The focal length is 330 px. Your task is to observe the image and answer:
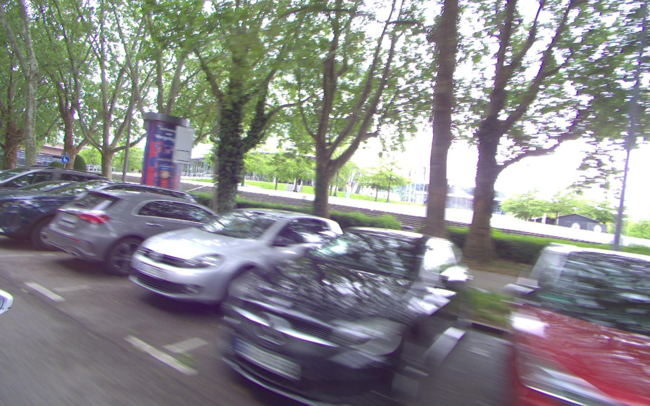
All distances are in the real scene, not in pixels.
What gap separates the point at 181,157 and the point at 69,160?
25105mm

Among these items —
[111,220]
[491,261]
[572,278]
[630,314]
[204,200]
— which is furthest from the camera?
[204,200]

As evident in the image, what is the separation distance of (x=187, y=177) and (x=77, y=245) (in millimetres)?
54961

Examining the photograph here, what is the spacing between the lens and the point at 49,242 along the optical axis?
228 inches

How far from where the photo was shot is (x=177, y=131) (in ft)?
37.5

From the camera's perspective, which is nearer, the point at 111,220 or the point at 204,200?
the point at 111,220

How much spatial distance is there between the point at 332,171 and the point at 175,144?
24.5ft

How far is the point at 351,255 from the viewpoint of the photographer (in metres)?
4.84

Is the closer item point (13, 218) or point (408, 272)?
point (408, 272)

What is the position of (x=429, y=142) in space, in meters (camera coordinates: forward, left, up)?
(6.69, -2.06, 1.34)

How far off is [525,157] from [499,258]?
3.85 m

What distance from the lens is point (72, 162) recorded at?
102 ft

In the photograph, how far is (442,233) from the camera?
6638 mm

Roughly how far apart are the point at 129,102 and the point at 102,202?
98.7 ft

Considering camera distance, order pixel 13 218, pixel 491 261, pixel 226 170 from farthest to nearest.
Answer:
pixel 226 170, pixel 491 261, pixel 13 218

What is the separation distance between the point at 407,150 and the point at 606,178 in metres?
11.0

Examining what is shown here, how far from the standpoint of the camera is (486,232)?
1258 centimetres

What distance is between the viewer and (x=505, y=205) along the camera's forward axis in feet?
249

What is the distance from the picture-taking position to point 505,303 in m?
6.96

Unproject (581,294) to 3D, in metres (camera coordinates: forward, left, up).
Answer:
(3.43, -2.62, -0.82)

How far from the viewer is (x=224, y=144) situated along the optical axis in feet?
64.3

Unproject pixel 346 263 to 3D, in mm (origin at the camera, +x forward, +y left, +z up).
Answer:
(4969, -292, -739)

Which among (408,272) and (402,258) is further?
(402,258)
